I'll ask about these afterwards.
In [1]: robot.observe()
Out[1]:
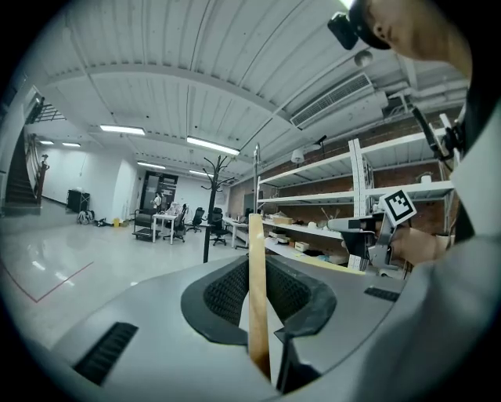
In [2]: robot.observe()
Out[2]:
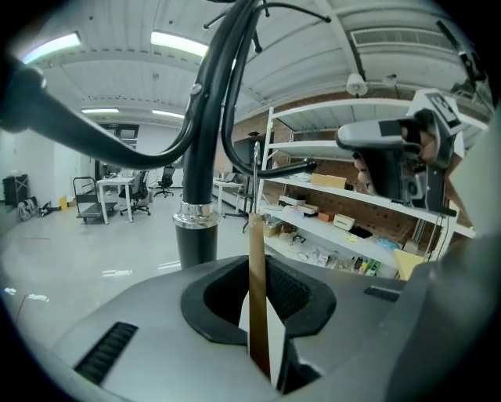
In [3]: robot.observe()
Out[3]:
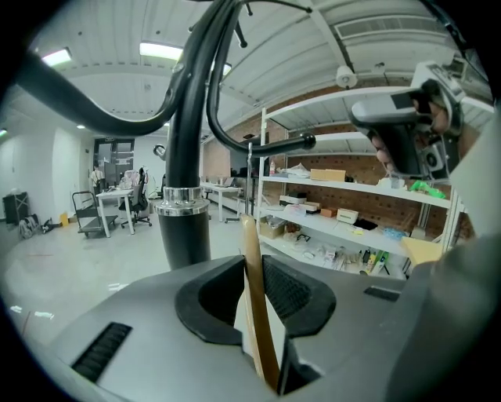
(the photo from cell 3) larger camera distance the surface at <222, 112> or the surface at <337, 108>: surface at <222, 112>
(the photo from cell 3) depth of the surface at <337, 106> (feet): 3
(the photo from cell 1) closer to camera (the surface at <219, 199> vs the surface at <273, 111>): surface at <273, 111>
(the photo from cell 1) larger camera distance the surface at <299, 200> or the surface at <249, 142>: surface at <249, 142>
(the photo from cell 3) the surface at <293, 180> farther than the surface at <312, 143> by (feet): 4
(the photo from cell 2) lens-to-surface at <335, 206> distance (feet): 5
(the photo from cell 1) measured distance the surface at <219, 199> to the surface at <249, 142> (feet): 14
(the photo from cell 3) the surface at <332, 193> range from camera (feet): 5
